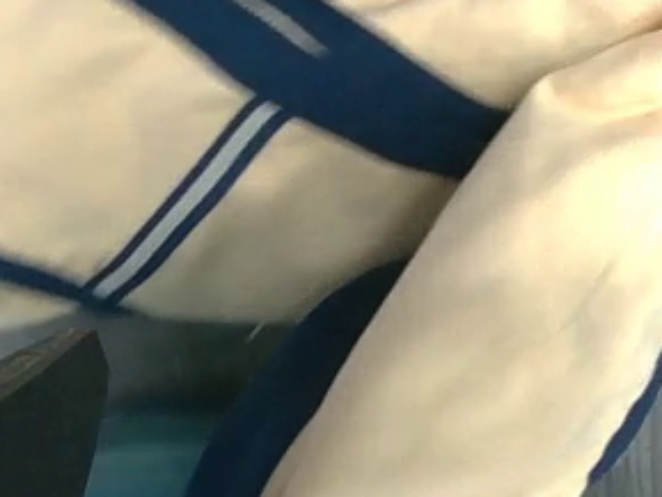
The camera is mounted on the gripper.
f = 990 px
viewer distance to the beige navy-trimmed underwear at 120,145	205 mm
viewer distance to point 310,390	189 mm
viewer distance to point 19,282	221 mm
